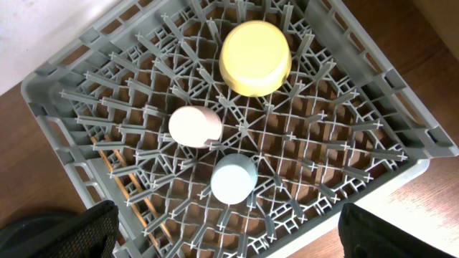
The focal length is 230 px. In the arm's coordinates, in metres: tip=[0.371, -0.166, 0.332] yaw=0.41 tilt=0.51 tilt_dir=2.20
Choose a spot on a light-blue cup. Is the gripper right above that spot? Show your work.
Light-blue cup: pixel (234, 175)
Going straight down, the gripper lands at: (249, 162)
Error right in the picture ≈ -0.019 m
Error up in the picture ≈ -0.016 m
Picture right, in the arm's axes = (cos(yaw), sin(yaw)) = (cos(0.41), sin(0.41)) = (0.917, 0.399)
Picture up, in the arm's axes = (-sin(yaw), cos(yaw)) = (-0.399, 0.917)
Move = error right × picture right + error up × picture up = -0.019 × (0.917, 0.399) + (-0.016) × (-0.399, 0.917) = (-0.011, -0.022) m
New position = tip + move = (0.371, -0.166) + (-0.011, -0.022) = (0.360, -0.188) m
Distance to move = √((-0.011)² + (-0.022)²) = 0.025 m
Lined up (within 0.02 m)? 0.025 ≥ 0.02, so no
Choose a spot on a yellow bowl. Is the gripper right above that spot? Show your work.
Yellow bowl: pixel (255, 57)
Going straight down, the gripper lands at: (249, 162)
Error right in the picture ≈ 0.011 m
Error up in the picture ≈ 0.156 m
Picture right, in the arm's axes = (cos(yaw), sin(yaw)) = (cos(0.41), sin(0.41)) = (0.917, 0.399)
Picture up, in the arm's axes = (-sin(yaw), cos(yaw)) = (-0.399, 0.917)
Move = error right × picture right + error up × picture up = 0.011 × (0.917, 0.399) + 0.156 × (-0.399, 0.917) = (-0.052, 0.147) m
New position = tip + move = (0.371, -0.166) + (-0.052, 0.147) = (0.319, -0.019) m
Distance to move = √((-0.052)² + 0.147²) = 0.156 m
Lined up (within 0.02 m)? 0.156 ≥ 0.02, so no
